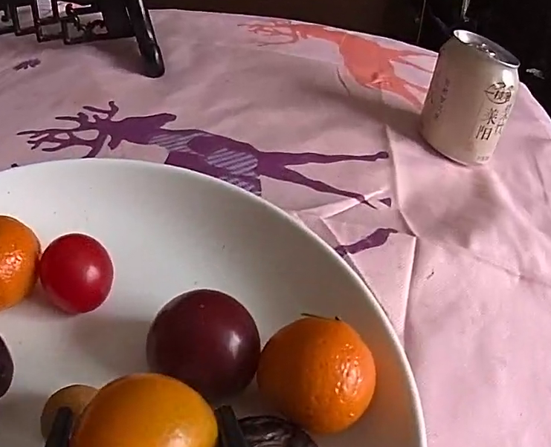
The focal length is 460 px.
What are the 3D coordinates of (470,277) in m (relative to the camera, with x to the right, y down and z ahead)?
(0.107, 0.024, 0.233)

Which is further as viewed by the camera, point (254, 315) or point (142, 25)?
point (142, 25)

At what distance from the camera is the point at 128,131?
0.29 m

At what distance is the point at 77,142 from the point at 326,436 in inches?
9.11

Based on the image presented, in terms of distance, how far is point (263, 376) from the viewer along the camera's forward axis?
14.6cm

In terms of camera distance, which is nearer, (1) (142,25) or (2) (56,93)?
(2) (56,93)

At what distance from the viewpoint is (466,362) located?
0.20 meters

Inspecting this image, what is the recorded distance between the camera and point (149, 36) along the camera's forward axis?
14.43 inches

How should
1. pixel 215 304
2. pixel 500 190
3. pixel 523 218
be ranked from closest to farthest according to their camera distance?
pixel 215 304, pixel 523 218, pixel 500 190

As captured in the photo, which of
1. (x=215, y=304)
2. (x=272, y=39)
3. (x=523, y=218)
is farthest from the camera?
(x=272, y=39)

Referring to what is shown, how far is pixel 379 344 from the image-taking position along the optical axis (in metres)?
0.16

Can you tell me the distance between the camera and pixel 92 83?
34.2cm

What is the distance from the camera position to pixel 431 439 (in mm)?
167

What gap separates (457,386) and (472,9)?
0.94 m

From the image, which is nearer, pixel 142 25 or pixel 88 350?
pixel 88 350

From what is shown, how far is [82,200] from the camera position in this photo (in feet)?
0.67

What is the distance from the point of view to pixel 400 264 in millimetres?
229

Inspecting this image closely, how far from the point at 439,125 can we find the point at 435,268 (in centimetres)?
14.3

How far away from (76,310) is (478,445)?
18.1 centimetres

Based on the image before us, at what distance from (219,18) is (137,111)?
0.25 m

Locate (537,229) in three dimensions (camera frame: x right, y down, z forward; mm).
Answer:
(187, -5, 284)

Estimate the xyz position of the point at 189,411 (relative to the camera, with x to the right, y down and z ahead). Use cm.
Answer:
(-1.8, 4.2, 9.4)

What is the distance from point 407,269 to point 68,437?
0.18 metres
